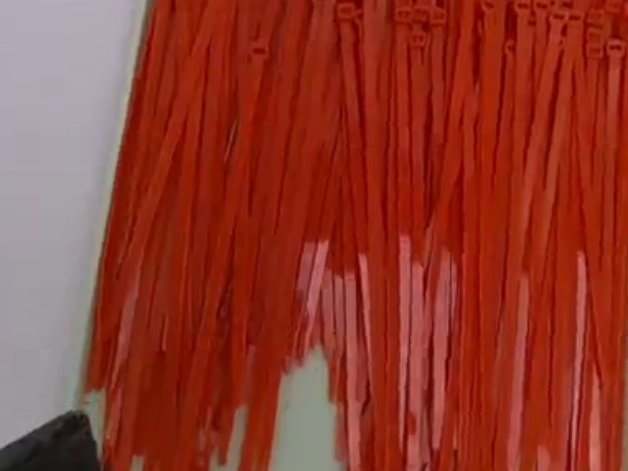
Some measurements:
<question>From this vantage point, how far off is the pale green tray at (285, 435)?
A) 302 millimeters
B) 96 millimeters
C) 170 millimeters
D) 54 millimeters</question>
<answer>A</answer>
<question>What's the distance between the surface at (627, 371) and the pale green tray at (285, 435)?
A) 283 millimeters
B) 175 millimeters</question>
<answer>B</answer>
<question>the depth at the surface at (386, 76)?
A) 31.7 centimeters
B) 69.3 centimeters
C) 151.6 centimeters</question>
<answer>A</answer>
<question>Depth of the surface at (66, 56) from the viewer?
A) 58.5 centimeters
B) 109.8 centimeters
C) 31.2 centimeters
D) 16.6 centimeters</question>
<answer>C</answer>
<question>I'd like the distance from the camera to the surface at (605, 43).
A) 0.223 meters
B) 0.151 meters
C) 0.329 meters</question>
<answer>C</answer>
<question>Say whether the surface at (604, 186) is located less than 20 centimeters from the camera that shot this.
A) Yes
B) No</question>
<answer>B</answer>
